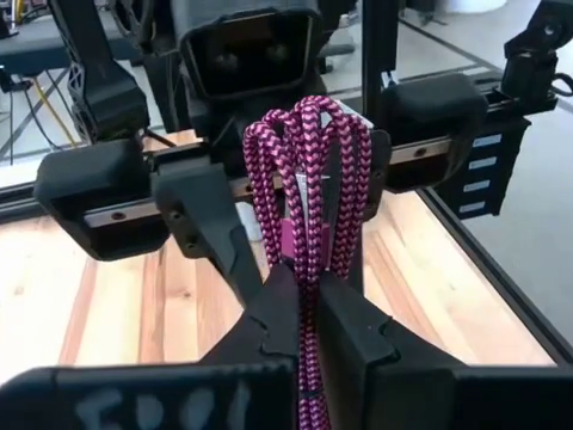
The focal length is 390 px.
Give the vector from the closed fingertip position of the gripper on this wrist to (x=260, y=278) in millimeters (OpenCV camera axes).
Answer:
(-16, 3, 29)

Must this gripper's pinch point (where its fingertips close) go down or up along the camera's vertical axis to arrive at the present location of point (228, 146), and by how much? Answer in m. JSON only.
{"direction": "up", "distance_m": 0.050}

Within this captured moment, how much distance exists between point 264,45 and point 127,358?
304mm

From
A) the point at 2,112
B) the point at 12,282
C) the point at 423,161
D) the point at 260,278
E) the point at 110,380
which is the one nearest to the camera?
the point at 110,380

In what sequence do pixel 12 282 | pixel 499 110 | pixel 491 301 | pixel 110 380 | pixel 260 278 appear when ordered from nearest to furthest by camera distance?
pixel 110 380 → pixel 260 278 → pixel 491 301 → pixel 12 282 → pixel 499 110

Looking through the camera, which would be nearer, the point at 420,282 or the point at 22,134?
the point at 420,282

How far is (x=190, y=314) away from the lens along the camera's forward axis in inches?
14.61

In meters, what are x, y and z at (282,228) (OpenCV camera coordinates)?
(-0.001, 0.004, 0.108)

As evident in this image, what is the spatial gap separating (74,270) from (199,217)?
0.36 meters

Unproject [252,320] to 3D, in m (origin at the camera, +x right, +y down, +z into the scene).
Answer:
(-0.007, 0.020, 0.073)

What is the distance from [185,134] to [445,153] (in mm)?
563

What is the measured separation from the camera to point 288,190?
101 millimetres

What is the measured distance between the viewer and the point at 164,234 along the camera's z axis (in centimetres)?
19.6

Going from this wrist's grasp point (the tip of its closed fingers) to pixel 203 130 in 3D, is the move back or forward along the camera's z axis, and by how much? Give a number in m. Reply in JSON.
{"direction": "forward", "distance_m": 0.058}

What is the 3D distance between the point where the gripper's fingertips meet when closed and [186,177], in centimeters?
6.8

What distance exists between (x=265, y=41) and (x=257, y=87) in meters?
0.03

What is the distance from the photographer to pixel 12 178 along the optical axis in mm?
612

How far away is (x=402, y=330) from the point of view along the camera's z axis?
7.1cm

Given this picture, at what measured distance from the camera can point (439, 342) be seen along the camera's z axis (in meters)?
0.32

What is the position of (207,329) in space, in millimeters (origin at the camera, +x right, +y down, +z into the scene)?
(-74, 106, 355)

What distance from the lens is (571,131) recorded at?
2.18 m

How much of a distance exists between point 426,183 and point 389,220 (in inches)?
9.70

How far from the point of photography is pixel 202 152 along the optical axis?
0.543ft

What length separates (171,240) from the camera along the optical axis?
0.46 metres

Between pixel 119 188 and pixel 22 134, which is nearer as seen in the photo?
pixel 119 188

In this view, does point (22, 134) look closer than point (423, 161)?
No

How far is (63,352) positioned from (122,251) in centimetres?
23.2
